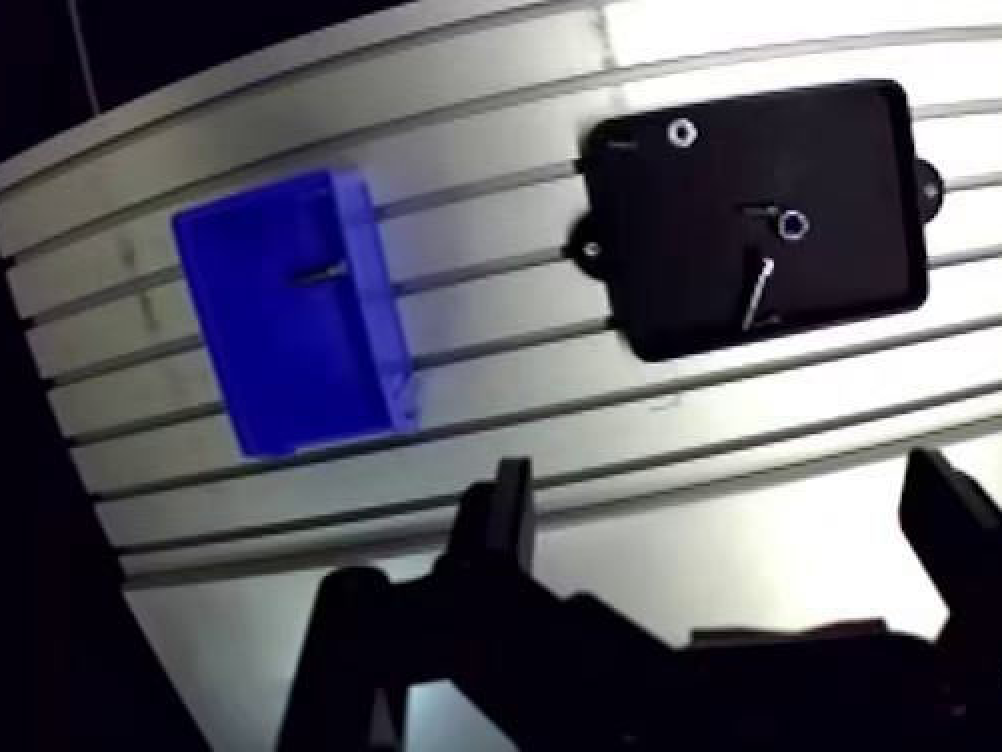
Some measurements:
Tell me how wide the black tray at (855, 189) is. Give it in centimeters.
15.1 cm.
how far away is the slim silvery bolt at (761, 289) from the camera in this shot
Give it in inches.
18.2 in.
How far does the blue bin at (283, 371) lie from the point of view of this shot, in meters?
0.485 m.
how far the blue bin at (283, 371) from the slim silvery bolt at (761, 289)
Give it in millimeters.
314 mm.
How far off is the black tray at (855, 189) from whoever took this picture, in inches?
17.8 in.
